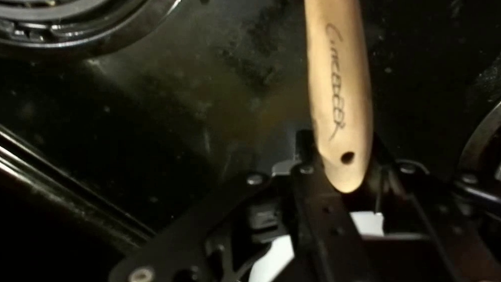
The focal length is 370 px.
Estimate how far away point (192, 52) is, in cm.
24.7
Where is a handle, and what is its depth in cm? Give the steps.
Location: (338, 61)
Edges: (308, 66), (367, 62)
Size in pixels = √((367 - 308)² + (66 - 62)²) = 59 px
Real size ≈ 2.2 cm
Distance = focal length · real size / size in pixels = 370 · 2.2 / 59 = 13.8 cm
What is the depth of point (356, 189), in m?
0.149
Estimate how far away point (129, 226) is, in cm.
34.3
